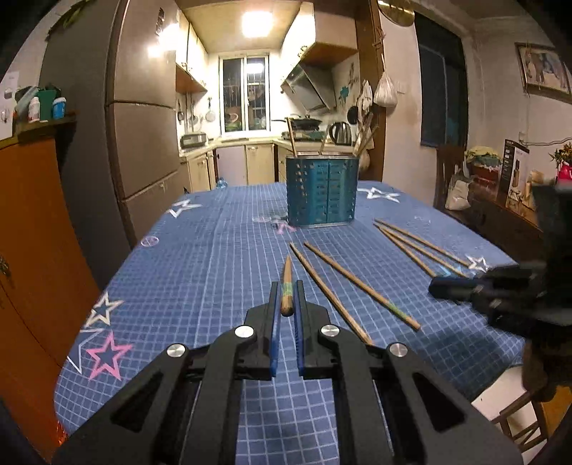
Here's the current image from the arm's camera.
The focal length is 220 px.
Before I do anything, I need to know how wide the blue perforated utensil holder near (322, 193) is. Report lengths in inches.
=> Just about 5.6 inches.
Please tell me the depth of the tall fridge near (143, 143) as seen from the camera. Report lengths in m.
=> 0.672 meters, roughly.
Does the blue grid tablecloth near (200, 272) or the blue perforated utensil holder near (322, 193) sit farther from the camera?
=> Farther: the blue perforated utensil holder
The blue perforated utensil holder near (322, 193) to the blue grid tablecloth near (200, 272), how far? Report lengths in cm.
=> The distance is about 26.1 centimeters.
